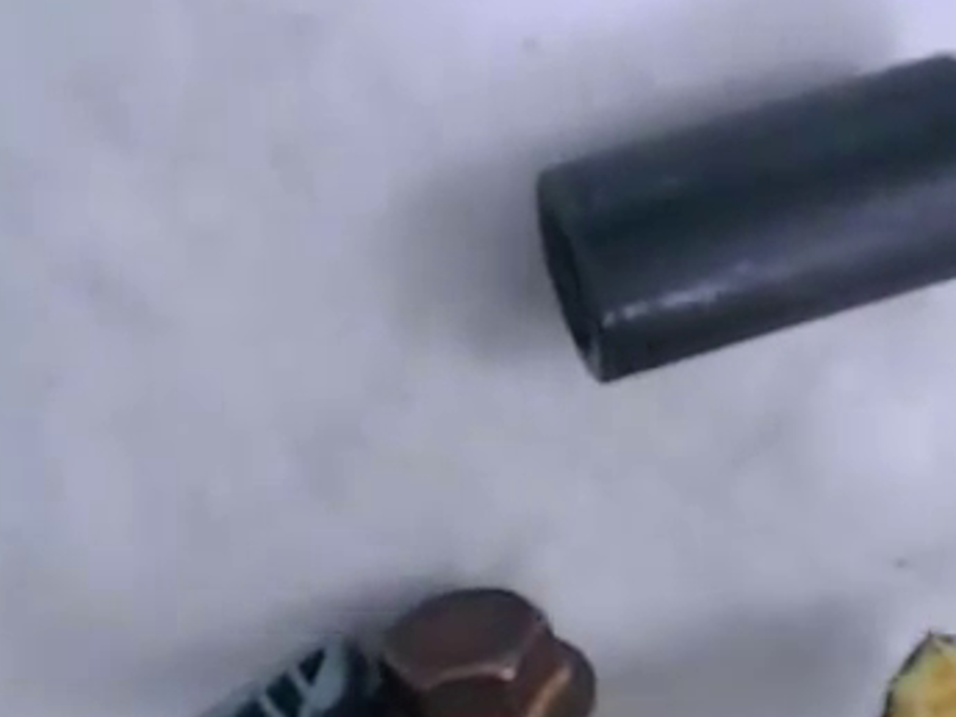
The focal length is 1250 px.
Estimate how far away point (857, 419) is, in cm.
13.0
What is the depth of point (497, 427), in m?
0.12
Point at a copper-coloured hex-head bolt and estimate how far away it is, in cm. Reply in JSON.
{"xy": [491, 696], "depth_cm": 11.9}
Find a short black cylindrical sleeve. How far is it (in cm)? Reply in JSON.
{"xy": [780, 214], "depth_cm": 10.7}
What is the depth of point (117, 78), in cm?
10.9
